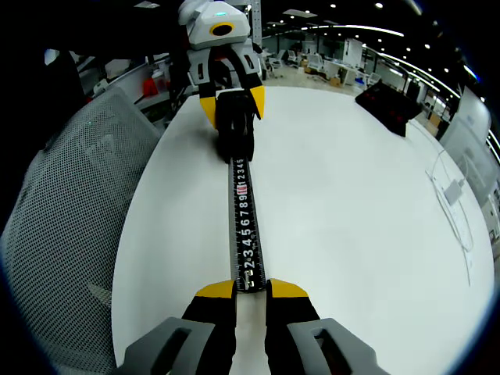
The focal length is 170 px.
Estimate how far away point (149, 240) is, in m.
0.15
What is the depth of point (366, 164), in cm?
20.7
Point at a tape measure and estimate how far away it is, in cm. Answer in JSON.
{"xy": [248, 273], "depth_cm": 12.3}
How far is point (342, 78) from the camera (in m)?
2.69
